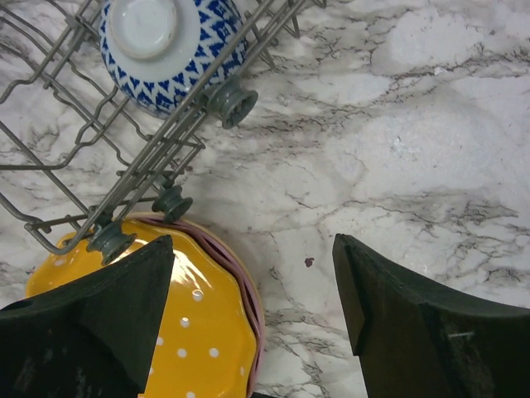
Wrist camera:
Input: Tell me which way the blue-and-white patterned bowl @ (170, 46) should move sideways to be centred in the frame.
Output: right
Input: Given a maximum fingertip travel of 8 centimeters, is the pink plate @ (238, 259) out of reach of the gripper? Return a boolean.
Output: True
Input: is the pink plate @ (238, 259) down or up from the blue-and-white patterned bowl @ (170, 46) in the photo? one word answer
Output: down
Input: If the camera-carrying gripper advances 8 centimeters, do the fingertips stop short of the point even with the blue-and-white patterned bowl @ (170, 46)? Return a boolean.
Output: True
